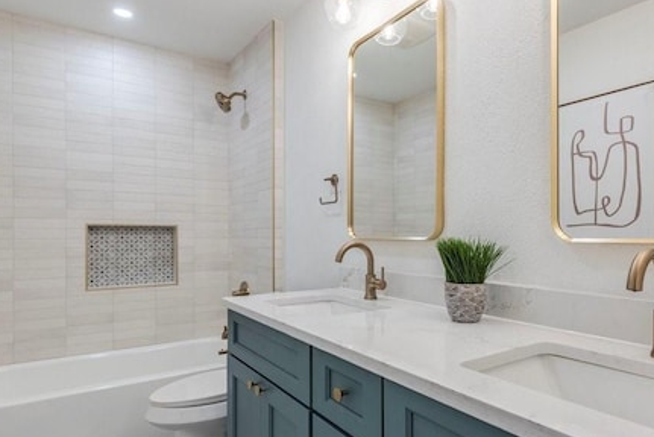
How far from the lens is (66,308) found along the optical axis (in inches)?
111

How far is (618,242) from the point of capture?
3.13ft

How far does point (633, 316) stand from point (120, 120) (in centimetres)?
306

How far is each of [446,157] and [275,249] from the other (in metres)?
1.41

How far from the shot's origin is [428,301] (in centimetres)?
150

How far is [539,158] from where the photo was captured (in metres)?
1.15

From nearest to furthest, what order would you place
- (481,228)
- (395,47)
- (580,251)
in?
(580,251) < (481,228) < (395,47)

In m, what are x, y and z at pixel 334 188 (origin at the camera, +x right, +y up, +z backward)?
(0.05, 0.14, -2.11)

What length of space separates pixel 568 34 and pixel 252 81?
221 centimetres

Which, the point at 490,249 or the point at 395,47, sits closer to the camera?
the point at 490,249

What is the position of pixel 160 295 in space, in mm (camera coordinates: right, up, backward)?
(-1150, -542, -3104)

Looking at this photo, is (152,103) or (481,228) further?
(152,103)

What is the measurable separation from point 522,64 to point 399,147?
1.96 feet

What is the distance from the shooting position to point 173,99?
3202 millimetres

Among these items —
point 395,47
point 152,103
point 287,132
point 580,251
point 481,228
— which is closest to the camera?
point 580,251

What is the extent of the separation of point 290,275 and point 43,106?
1.84 metres

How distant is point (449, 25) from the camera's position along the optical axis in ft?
4.81

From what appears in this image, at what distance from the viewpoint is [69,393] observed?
215 centimetres

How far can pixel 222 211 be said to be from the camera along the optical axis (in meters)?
3.34

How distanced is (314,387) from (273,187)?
1.68m

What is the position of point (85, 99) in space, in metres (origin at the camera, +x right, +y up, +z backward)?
(-1.52, 0.75, -2.93)

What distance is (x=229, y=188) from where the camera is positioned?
3.37m

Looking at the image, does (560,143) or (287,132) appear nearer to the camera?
(560,143)
